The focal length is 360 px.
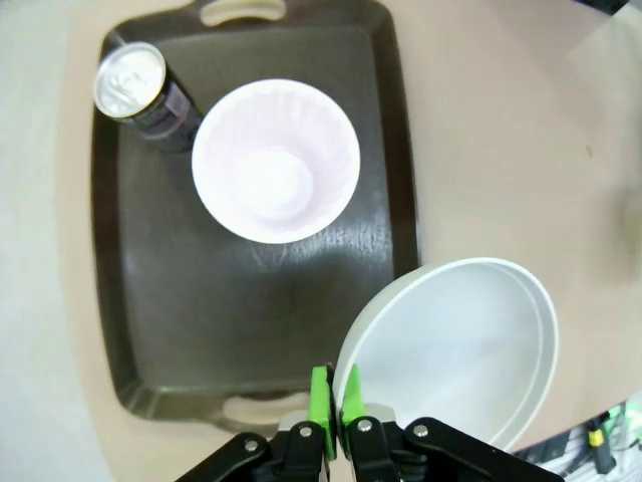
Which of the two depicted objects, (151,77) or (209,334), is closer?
(151,77)

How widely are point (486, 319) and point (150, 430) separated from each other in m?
0.328

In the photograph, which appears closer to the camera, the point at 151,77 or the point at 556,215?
the point at 151,77

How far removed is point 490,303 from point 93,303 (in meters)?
0.325

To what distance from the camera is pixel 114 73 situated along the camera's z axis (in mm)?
184

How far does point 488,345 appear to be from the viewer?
0.151 m

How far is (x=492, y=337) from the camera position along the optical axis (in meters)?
0.150

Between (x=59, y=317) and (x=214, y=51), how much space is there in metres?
0.299

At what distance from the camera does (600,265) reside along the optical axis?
37.5 cm

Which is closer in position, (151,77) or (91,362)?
(151,77)

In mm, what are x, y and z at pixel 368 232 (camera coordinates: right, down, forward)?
(51, -15, 332)

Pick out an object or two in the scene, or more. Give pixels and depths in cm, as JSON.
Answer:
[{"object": "dark can", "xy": [135, 82], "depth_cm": 18.6}]

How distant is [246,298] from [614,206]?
485 millimetres

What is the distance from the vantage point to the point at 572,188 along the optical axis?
0.360 metres

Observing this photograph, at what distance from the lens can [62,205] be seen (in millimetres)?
289

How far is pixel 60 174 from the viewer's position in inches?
11.29

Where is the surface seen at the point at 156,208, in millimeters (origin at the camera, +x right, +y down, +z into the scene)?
(-140, -36, 304)

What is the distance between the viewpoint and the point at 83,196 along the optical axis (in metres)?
0.292
